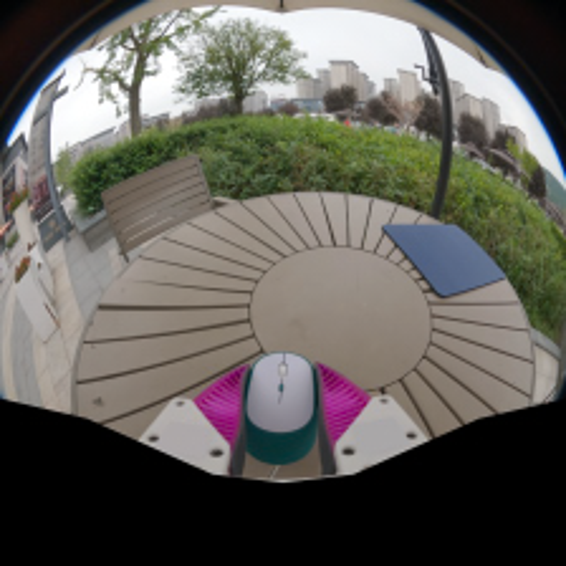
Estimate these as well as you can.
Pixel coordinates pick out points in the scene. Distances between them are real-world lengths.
Operator: Please estimate how far the spot at pixel column 395, row 243 lies from the spot at pixel column 344, row 208.
Robot: The distance is about 167 millimetres.
Operator: camera to the spot at pixel column 319, row 274 distance pls
Robot: About 307 millimetres.
Operator: Which has the larger distance to the camera, the spot at pixel column 261, row 183 or the spot at pixel column 395, row 243?
Robot: The spot at pixel column 261, row 183 is more distant.
Operator: Tell me the distance between the camera and the spot at pixel column 344, row 208.
Robot: It's roughly 477 millimetres from the lens.
Operator: Are the camera and the spot at pixel column 435, row 322 less than 140 millimetres apart?
Robot: No
Operator: Give the depth of the spot at pixel column 125, row 281 relative to the camera.
Robot: I'd say 315 millimetres.
Operator: What's the camera depth reading for the spot at pixel column 236, row 294?
Robot: The camera is 284 millimetres from the spot at pixel column 236, row 294.
